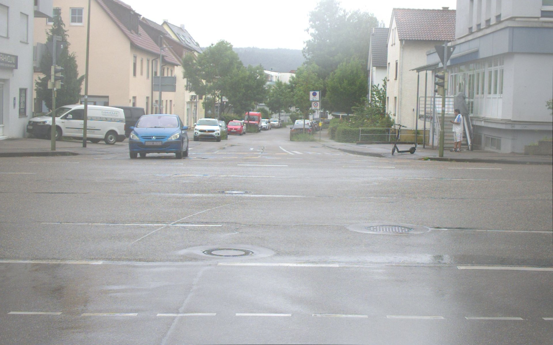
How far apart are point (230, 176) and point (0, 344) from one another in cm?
1657

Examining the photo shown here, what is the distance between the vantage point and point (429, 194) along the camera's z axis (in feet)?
69.1

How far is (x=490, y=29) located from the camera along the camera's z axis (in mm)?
44643

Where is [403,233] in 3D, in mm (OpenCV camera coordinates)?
(2016, 1002, 15382)

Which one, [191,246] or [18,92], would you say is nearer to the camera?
[191,246]

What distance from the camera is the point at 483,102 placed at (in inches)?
1798

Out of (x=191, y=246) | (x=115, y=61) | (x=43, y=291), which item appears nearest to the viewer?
(x=43, y=291)

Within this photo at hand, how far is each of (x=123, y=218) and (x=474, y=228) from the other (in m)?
5.86

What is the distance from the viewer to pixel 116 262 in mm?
12533

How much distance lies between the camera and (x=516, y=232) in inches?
615

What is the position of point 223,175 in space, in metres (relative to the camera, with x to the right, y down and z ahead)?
(-1.26, 0.16, 24.58)

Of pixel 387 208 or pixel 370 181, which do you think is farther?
pixel 370 181

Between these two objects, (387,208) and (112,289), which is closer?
(112,289)

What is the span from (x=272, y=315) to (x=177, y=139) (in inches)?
921

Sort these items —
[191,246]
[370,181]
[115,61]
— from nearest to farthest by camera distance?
[191,246] < [370,181] < [115,61]

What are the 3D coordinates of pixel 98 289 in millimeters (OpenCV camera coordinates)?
(-1888, 1290, 10603)

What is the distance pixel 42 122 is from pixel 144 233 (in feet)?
107

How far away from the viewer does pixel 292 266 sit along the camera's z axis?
40.3 ft

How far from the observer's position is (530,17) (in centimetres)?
3699

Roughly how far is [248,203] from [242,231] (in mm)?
3484

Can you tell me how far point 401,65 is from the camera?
79.0 meters

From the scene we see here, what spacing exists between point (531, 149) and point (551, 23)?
15.5ft

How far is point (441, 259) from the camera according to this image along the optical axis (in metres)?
13.3
